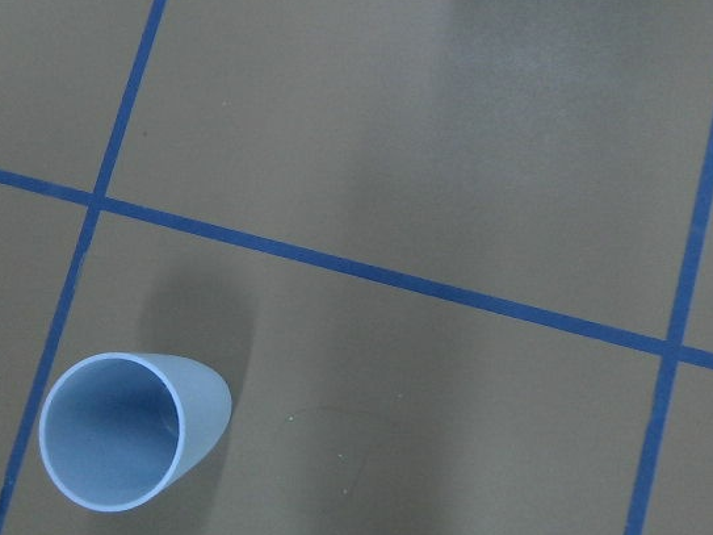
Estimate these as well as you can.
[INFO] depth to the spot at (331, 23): 16.8 inches.
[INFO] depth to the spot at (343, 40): 16.7 inches.
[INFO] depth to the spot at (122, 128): 17.3 inches.
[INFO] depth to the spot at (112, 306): 16.9 inches.
